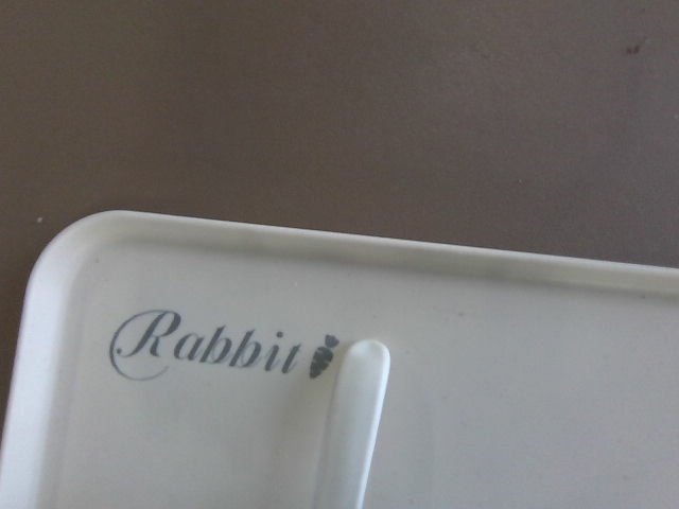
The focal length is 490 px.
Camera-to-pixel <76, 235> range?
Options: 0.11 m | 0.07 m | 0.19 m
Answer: 0.19 m
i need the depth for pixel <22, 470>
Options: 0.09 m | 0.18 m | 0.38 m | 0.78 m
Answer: 0.18 m
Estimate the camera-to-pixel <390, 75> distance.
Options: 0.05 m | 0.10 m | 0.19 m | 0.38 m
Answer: 0.19 m
